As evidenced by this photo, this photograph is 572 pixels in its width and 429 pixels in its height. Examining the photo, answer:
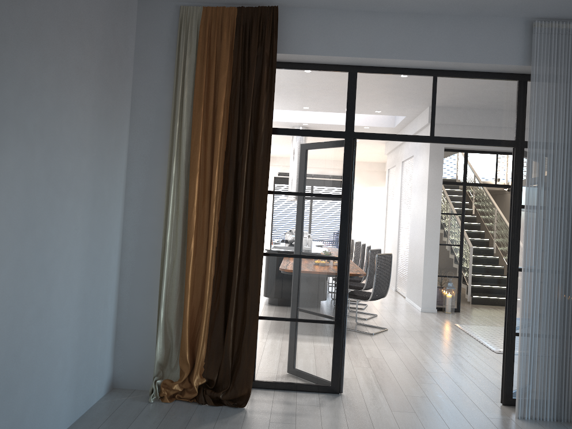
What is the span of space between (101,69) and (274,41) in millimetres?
1291

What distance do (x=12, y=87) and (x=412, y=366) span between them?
429cm

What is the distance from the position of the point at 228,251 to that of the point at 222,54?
5.02 ft

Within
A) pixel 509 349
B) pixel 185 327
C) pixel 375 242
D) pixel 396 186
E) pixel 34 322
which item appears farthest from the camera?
pixel 375 242

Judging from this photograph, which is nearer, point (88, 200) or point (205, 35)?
point (88, 200)

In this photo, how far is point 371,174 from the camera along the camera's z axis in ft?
54.8

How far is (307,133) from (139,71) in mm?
1435

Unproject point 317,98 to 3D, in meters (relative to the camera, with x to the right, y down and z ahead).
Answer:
(0.26, -0.96, 4.22)

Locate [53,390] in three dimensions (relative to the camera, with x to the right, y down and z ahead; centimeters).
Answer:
(-138, 104, 305)

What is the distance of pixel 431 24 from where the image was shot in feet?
13.0

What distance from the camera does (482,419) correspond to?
3828 mm

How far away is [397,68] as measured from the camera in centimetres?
419

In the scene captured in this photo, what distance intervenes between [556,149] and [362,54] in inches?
65.1

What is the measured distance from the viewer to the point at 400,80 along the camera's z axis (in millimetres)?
4199

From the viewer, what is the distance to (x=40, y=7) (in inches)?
103

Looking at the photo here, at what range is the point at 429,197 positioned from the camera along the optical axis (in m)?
8.33

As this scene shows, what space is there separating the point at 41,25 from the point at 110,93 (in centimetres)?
100

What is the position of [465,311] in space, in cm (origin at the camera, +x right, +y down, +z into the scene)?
(302, 163, 864)

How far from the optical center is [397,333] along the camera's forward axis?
6627 mm

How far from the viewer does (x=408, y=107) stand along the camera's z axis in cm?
420

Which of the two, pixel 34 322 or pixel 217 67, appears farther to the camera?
pixel 217 67

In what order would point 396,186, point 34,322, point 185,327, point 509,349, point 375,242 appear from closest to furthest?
point 34,322
point 185,327
point 509,349
point 396,186
point 375,242

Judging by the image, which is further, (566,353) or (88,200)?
(566,353)
